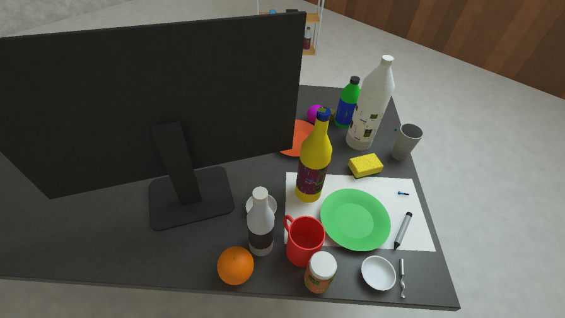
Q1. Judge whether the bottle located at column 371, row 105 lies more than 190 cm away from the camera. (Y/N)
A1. N.

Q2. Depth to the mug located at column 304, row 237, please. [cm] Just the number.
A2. 73.9

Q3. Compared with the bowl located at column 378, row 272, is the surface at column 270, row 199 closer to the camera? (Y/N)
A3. N.

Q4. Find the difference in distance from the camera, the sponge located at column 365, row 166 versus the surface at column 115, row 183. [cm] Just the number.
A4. 19.1

